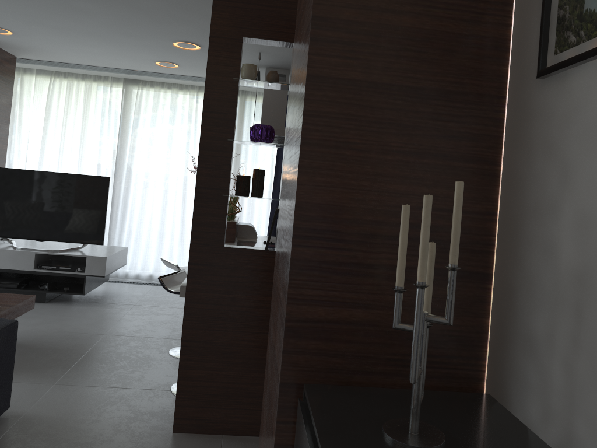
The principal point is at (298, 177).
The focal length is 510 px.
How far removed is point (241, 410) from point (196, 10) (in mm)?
2686

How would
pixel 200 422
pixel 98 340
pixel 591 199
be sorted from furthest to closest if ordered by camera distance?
1. pixel 98 340
2. pixel 200 422
3. pixel 591 199

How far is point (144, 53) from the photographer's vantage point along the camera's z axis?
518 cm

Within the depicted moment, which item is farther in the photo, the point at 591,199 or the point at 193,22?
the point at 193,22

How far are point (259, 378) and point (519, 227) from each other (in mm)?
2061

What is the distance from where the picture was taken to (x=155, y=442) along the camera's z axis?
8.40ft

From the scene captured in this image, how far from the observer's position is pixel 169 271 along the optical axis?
21.6 feet

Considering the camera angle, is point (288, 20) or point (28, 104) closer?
point (288, 20)

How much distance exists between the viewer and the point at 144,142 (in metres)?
6.64

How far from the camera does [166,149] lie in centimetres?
665

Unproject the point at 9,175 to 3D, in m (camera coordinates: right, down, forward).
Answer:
(-2.91, -0.02, 5.19)

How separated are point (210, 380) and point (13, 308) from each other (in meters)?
1.77

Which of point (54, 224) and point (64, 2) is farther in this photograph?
point (54, 224)

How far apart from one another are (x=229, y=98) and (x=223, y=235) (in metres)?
0.73

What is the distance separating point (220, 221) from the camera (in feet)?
8.91

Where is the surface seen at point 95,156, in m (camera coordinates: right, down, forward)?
(-2.60, -0.28, 6.61)

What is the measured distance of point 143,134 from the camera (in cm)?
662

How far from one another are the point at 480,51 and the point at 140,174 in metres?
6.05

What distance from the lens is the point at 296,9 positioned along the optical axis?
9.11 ft

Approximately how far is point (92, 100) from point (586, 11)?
6.61 meters

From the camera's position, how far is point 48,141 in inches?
258

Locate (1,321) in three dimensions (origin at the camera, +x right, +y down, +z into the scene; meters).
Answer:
(-1.54, 0.74, 2.66)

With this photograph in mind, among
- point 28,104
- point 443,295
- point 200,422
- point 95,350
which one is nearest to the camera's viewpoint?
point 443,295
